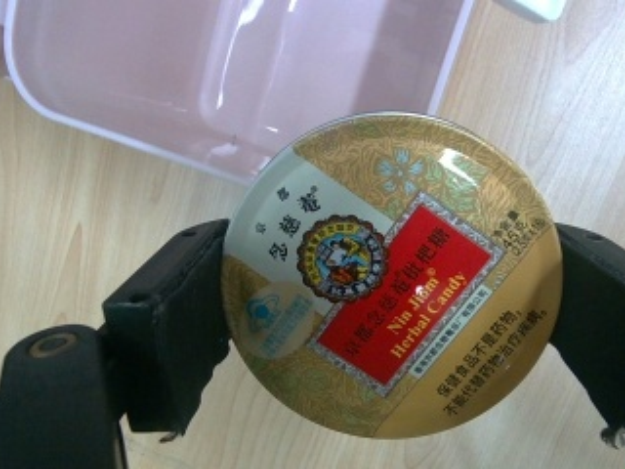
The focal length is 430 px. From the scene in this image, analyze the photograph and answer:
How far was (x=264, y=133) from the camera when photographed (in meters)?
0.273

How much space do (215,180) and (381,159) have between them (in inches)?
8.90

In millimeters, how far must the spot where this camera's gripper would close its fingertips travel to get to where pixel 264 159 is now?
179

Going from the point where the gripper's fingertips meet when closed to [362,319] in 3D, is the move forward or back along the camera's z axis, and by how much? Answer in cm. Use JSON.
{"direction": "back", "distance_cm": 2.7}

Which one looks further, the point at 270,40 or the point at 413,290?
the point at 270,40

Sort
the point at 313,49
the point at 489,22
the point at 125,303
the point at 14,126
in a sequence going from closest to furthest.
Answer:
the point at 125,303
the point at 489,22
the point at 313,49
the point at 14,126

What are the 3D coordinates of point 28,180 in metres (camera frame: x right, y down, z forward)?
(-0.208, -0.039, 0.327)

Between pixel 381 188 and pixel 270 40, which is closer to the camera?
pixel 381 188

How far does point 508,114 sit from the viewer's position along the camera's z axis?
9.32 inches

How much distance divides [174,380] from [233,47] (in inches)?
9.65

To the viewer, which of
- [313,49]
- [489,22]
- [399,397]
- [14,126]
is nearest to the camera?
[399,397]

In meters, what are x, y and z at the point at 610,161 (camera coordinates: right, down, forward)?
(0.169, -0.042, 0.227)

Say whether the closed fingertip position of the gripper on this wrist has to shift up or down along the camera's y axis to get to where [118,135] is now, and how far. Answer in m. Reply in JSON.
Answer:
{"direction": "up", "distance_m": 0.043}

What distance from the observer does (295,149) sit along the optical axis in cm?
8.0

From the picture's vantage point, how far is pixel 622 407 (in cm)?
6.7

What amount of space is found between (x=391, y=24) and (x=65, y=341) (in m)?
0.240

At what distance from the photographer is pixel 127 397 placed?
0.235 ft

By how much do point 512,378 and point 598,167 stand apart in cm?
19.9

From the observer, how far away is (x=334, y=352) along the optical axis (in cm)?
8.7

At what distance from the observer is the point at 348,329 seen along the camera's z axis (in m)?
0.086

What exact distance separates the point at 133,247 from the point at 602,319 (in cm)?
30.0

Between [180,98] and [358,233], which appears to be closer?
[358,233]

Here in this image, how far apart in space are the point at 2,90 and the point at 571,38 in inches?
14.86

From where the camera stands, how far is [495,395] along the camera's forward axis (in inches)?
3.45

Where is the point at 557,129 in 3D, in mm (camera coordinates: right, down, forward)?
(140, -60, 231)

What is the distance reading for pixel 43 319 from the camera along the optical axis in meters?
0.343

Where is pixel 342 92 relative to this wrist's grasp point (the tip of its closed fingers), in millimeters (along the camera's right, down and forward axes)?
(0, -94, 145)
